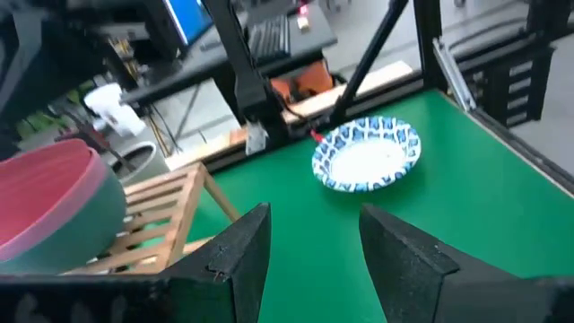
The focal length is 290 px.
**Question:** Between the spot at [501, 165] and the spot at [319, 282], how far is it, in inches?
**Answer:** 12.4in

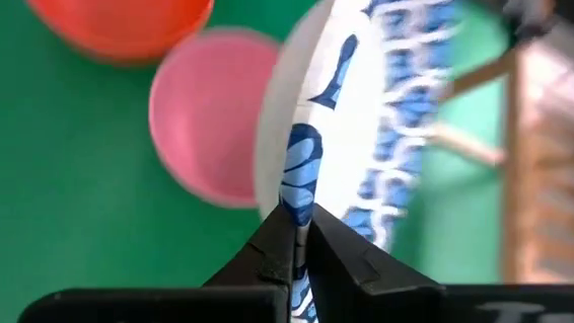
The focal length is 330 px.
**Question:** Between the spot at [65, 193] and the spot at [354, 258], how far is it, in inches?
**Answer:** 11.1in

